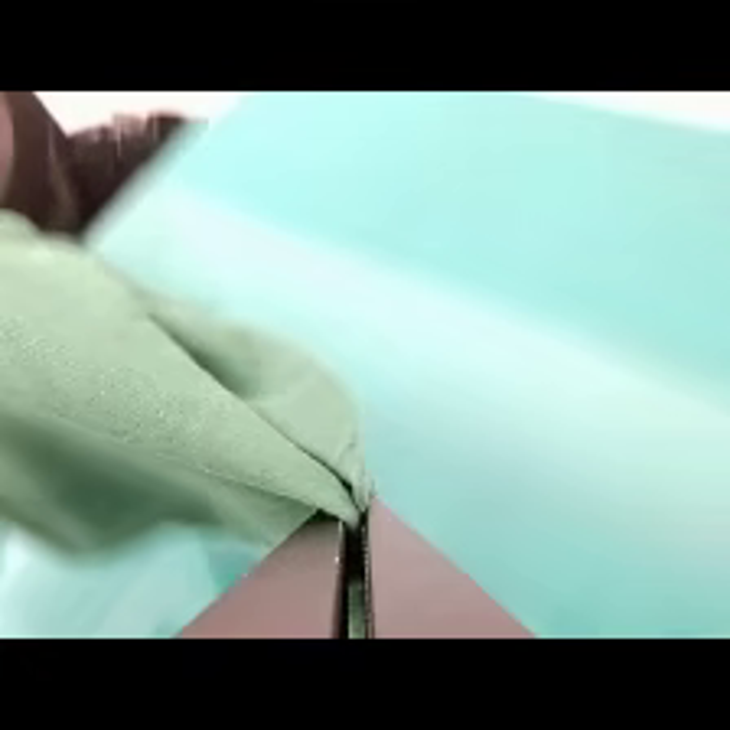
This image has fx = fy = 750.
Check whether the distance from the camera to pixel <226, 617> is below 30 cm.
yes

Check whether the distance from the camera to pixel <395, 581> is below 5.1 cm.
no

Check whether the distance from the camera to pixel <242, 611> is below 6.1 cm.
no

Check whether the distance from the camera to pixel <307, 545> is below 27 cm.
yes

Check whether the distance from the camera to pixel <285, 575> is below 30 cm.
yes

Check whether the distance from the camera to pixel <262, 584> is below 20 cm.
yes

